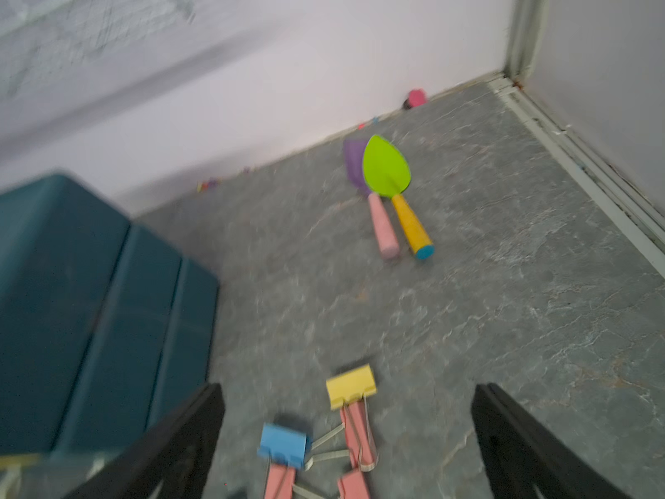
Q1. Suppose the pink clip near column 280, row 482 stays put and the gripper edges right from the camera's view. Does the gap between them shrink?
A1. no

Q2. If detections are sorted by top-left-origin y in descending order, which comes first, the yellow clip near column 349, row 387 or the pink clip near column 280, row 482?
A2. the pink clip

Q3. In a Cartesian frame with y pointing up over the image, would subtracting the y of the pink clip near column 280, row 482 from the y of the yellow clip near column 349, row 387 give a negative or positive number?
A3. positive

